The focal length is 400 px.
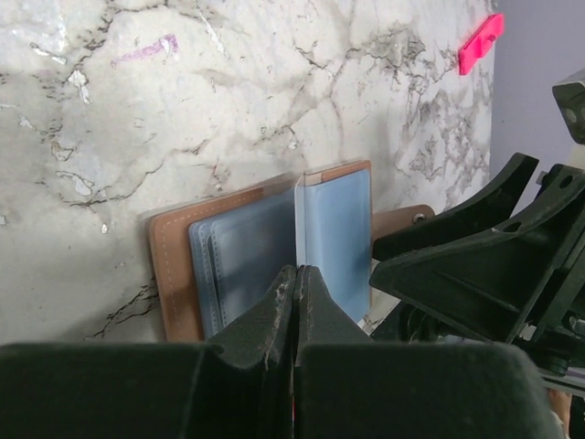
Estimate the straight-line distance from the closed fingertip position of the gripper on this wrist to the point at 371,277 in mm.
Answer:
87

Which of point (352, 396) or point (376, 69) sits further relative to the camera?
point (376, 69)

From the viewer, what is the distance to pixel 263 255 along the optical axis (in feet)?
0.581

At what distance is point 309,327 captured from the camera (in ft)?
0.280

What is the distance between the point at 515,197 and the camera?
24.7 cm

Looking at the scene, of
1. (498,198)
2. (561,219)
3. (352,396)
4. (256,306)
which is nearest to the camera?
(352,396)

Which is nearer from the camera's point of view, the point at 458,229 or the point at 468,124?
the point at 458,229

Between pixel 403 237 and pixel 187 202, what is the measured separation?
16.1 centimetres

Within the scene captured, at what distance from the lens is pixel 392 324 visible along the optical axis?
0.329 meters

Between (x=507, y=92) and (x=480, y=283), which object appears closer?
(x=480, y=283)

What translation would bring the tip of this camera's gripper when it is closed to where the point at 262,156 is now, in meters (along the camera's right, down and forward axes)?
(-0.016, -0.049, 0.031)

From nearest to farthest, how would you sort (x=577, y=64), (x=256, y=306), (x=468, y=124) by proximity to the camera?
(x=256, y=306) → (x=468, y=124) → (x=577, y=64)

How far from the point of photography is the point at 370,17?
9.66 inches

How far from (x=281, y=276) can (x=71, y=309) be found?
0.206ft

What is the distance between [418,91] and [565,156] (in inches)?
14.52

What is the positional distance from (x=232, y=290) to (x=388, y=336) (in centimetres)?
20.4

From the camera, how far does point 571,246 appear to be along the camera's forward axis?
185 millimetres

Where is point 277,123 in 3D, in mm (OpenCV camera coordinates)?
(-7, -45, 185)

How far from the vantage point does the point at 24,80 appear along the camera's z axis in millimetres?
106

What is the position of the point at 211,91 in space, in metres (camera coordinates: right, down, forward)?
(-0.030, -0.049, 0.153)

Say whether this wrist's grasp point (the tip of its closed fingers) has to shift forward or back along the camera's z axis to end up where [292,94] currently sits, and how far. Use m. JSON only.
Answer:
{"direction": "forward", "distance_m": 0.043}

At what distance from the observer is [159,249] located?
0.449 ft

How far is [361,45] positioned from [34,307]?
21.5cm

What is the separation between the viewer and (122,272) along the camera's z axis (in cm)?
13.2

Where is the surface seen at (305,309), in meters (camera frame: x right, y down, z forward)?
(0.003, 0.022, 0.098)

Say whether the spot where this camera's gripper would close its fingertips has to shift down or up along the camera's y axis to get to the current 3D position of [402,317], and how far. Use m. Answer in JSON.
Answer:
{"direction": "down", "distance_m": 0.065}
